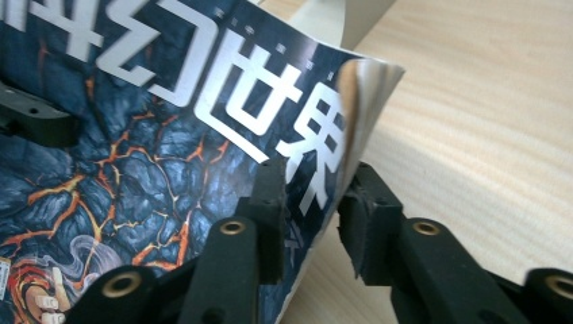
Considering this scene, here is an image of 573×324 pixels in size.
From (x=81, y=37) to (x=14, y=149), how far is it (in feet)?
0.235

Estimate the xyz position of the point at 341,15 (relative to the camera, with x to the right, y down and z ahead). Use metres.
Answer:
(0.052, -0.139, 0.278)

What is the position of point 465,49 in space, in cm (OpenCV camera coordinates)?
(13.6, -8.5, 22.1)

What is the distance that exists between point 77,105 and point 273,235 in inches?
5.11

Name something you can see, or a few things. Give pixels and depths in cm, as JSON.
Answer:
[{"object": "cover", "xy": [168, 154], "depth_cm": 14.6}]

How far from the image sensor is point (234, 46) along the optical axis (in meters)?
0.131

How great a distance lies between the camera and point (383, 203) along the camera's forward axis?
7.4 centimetres

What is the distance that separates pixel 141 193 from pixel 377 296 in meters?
0.137

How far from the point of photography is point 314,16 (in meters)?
0.289

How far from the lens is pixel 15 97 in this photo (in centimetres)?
12.7

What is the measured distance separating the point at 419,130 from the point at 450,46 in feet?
0.268

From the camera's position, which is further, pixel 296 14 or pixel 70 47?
pixel 296 14

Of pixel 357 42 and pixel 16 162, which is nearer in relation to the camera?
pixel 16 162

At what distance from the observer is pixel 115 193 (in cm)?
15.4

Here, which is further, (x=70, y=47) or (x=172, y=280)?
(x=70, y=47)

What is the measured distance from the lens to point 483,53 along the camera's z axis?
21.5 centimetres

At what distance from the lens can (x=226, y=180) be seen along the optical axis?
14.2 cm

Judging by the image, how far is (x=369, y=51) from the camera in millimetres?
246
